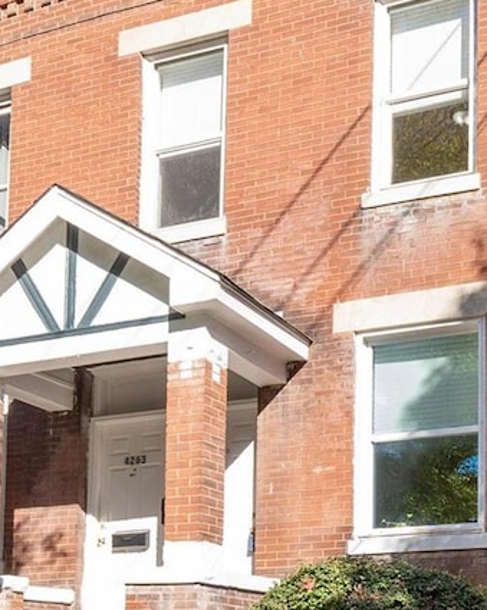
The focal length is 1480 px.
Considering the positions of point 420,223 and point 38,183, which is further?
point 38,183

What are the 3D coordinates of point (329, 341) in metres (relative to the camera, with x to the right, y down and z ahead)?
(0.81, 0.34, 13.85)

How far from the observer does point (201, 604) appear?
12200 millimetres

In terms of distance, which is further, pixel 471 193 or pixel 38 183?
pixel 38 183

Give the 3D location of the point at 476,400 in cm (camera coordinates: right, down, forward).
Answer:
(206, 85, 1310)

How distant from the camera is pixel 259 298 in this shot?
564 inches

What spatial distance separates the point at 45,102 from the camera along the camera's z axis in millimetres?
16412

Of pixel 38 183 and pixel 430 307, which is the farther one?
pixel 38 183

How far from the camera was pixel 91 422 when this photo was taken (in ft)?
50.7

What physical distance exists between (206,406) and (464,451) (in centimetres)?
233

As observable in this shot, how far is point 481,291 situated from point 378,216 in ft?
4.43

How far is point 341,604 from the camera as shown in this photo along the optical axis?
11.3 m

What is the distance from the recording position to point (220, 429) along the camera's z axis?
1299 centimetres

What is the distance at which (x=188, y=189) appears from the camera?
15.4 metres

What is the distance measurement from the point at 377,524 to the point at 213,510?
161cm

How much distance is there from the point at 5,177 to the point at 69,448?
3.40 m

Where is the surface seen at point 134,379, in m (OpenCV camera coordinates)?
(-1.12, 0.76, 15.35)

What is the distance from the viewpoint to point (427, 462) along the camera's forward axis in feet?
43.5

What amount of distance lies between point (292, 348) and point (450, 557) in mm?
2412

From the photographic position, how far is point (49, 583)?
49.8 ft

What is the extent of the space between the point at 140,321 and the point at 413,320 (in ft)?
8.07
